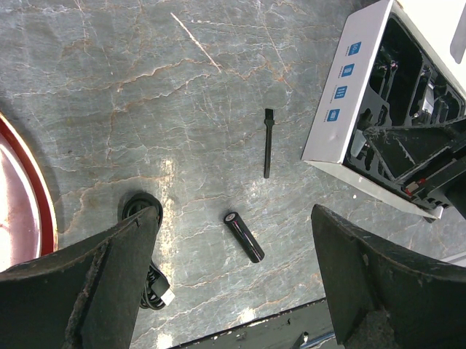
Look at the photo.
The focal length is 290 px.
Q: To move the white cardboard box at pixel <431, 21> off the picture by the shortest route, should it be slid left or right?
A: Right.
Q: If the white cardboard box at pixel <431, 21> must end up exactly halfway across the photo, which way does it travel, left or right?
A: Left.
